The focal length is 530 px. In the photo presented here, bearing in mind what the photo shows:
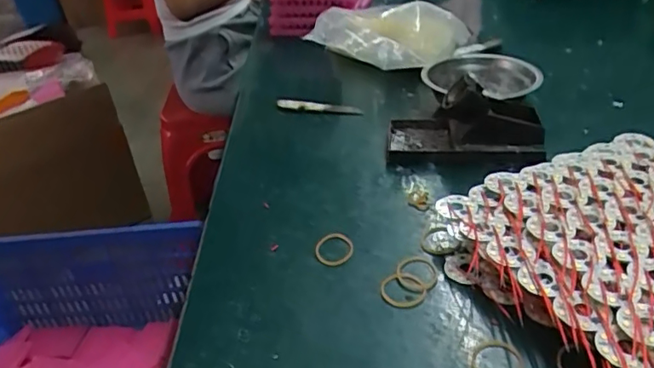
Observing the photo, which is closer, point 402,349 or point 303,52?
point 402,349

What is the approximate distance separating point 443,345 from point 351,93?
483mm

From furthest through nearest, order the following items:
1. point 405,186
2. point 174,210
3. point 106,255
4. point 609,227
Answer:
point 174,210
point 106,255
point 405,186
point 609,227

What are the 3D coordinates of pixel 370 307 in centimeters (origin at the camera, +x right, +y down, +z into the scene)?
(3.0, 8.6, 36.5)

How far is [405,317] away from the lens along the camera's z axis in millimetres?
356

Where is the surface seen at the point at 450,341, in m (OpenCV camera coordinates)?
(0.078, 0.100, 0.336)

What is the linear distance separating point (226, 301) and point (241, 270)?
3.2 centimetres

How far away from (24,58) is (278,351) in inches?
73.04

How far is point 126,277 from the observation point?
44.58 inches

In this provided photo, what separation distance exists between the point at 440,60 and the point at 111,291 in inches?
34.06

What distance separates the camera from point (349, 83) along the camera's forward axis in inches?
29.28

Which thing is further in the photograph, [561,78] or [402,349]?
[561,78]

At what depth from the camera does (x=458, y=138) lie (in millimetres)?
531

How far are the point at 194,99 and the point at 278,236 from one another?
0.83 metres

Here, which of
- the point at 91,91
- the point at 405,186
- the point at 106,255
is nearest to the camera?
the point at 405,186

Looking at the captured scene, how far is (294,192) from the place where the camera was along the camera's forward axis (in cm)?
48.4

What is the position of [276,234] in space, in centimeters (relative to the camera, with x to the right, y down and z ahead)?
(-4.1, 4.1, 42.8)

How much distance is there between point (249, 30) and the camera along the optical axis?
1080 millimetres

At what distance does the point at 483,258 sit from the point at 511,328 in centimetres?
5.2

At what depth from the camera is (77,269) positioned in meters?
1.12

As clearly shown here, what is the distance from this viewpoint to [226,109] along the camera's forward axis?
1143mm

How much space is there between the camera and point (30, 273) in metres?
1.14

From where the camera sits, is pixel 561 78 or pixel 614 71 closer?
pixel 561 78
